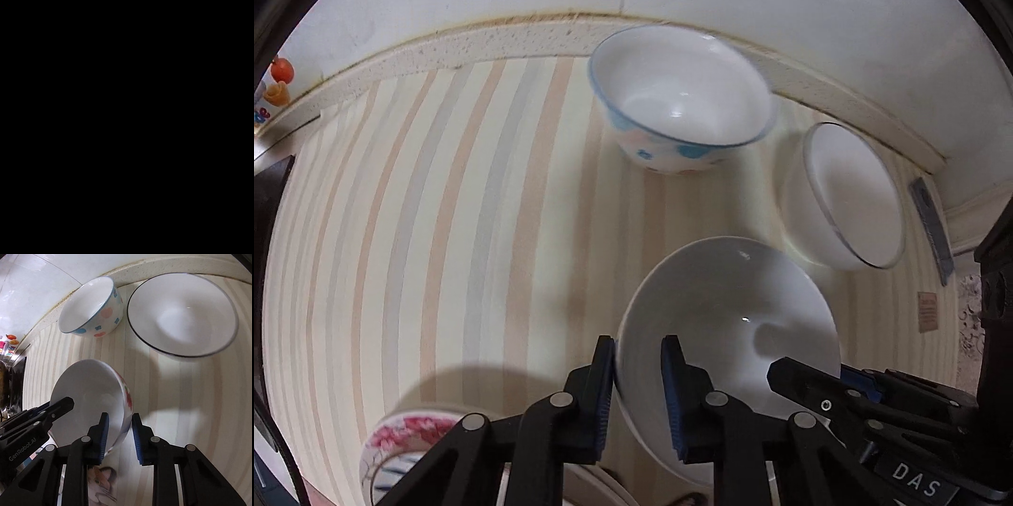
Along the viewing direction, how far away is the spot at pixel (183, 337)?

approximately 13.1 centimetres

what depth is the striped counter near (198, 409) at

approximately 11.5 centimetres

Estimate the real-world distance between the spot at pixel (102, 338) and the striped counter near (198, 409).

approximately 17.3 centimetres

